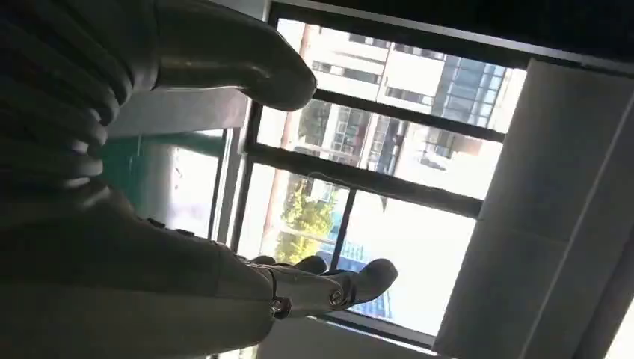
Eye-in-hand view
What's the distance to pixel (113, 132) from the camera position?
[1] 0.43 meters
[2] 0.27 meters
1
